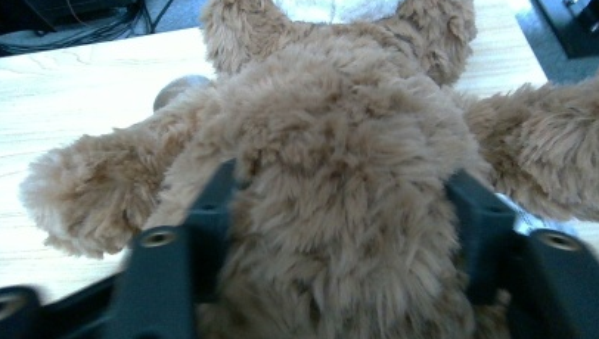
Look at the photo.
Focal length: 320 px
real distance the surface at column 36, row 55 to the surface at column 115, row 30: 130.4 centimetres
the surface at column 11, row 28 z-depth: 120.4 centimetres
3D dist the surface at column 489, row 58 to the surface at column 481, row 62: 0.7 centimetres
